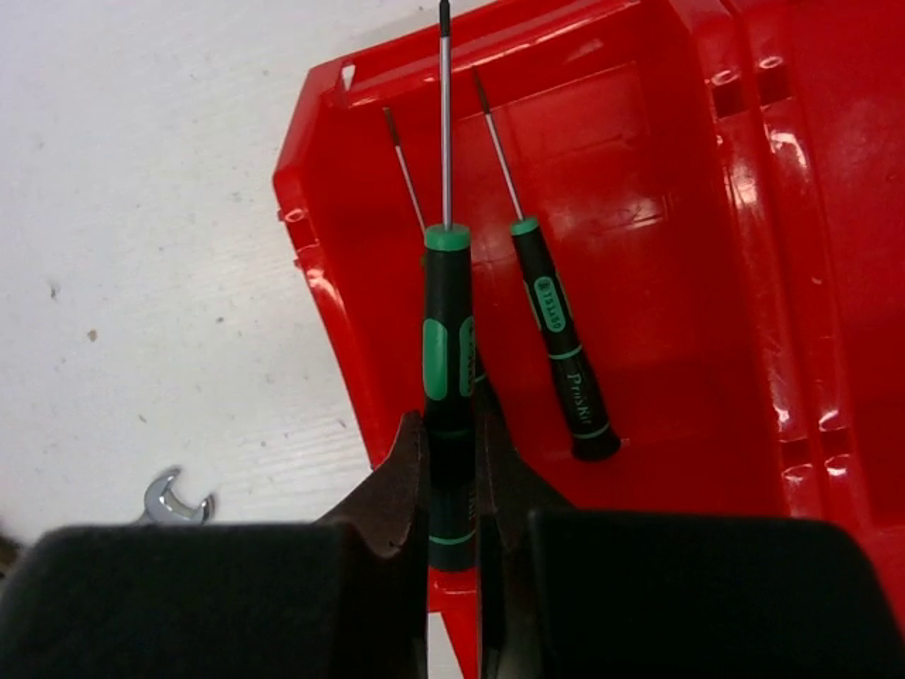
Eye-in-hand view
Looking at the gripper, you'd find the wrench at x=164, y=508 off to the left in this shot.
The side of the image the thin black-green screwdriver at x=596, y=442 must move toward to reach the wrench at x=164, y=508 is the left.
